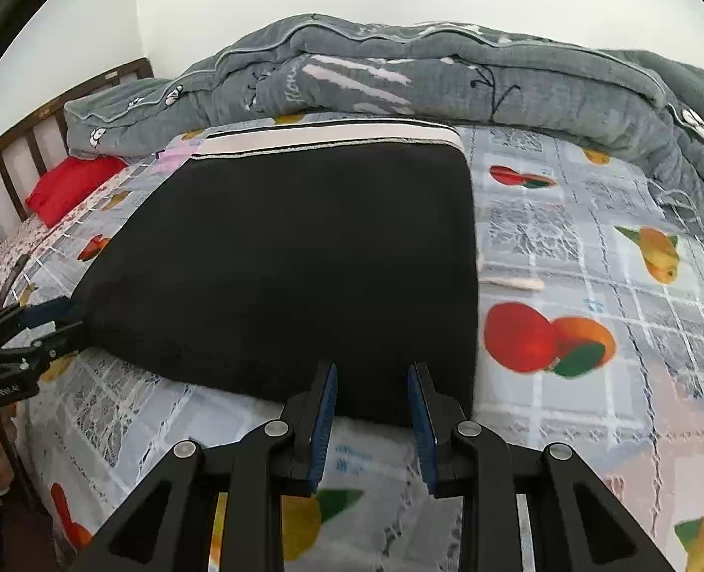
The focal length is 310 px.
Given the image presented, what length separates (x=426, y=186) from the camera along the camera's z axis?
0.621ft

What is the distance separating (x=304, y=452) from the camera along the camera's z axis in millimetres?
71

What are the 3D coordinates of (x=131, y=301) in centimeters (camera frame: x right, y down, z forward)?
(-15.4, 0.9, 17.3)

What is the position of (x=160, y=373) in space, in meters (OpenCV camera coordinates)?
(-0.113, 0.050, 0.149)

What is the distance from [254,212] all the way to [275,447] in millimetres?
171

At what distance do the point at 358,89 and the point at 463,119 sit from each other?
15.7cm

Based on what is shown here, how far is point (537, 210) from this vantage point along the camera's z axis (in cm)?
23.7

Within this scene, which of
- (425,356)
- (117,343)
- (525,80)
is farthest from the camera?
(525,80)

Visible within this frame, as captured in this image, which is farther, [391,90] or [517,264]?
[391,90]

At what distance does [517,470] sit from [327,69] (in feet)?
1.64

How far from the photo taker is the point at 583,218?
8.66 inches

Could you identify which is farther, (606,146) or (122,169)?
(122,169)

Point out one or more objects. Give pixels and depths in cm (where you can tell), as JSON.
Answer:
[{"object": "bed sheet", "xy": [615, 402], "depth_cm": 10.1}, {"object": "wooden headboard", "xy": [34, 151]}, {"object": "red pillow", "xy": [74, 183]}, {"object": "bunched grey quilt", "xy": [416, 69], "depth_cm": 33.9}, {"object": "thin wooden stick", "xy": [511, 283], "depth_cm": 17.7}]

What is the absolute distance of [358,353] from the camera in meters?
0.13

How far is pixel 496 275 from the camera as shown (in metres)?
0.18

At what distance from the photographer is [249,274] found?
0.17 m

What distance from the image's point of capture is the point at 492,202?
10.07 inches

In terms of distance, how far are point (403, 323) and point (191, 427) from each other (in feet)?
0.39
